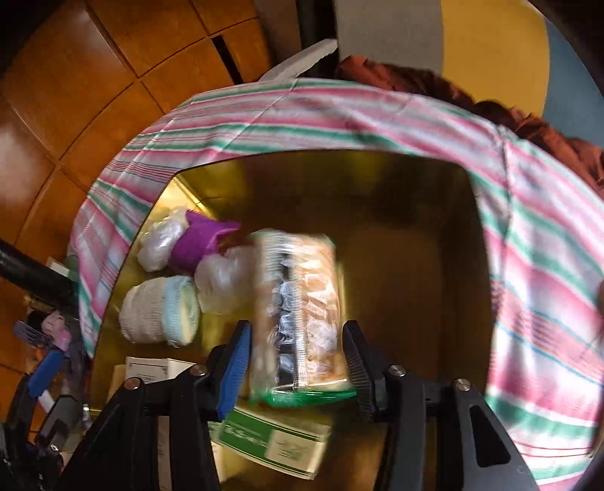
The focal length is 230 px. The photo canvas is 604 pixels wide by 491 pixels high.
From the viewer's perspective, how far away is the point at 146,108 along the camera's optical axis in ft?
1.816

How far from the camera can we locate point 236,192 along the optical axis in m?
0.226

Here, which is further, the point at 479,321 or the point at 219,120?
the point at 219,120

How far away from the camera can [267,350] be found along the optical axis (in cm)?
10.3

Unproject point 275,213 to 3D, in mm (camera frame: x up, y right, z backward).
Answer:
(46, -19, -208)

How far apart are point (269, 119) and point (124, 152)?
52.2 centimetres

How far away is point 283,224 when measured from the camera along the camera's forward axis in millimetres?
200

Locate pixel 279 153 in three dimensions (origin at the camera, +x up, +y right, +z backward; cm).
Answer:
(8.8, -1.4, -17.1)

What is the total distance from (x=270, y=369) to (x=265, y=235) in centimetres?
7.3

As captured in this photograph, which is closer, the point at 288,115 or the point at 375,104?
the point at 375,104

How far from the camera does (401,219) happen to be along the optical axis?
17.1 centimetres

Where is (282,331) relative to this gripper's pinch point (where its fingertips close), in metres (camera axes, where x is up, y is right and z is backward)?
(0.005, -0.008, 0.023)

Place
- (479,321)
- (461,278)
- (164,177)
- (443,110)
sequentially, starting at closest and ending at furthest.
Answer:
(479,321), (461,278), (443,110), (164,177)

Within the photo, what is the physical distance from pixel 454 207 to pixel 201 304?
0.682 ft

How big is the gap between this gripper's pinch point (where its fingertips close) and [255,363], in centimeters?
3.6

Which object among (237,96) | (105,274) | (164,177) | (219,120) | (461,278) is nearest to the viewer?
(461,278)

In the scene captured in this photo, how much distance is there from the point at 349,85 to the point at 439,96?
6.37 inches

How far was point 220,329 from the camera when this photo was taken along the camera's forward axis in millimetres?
176

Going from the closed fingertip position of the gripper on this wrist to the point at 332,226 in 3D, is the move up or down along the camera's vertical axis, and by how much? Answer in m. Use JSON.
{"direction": "up", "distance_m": 0.067}

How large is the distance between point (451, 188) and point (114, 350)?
322 mm

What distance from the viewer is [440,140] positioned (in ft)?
0.637

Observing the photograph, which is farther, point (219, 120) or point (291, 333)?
point (219, 120)

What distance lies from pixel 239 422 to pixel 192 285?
11.1 cm

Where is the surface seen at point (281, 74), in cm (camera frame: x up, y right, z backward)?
(47.6, -3.8, -43.9)

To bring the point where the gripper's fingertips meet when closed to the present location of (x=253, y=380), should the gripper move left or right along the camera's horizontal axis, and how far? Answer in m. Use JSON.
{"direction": "left", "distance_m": 0.021}

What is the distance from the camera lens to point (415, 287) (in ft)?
0.485

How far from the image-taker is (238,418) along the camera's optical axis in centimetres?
10.8
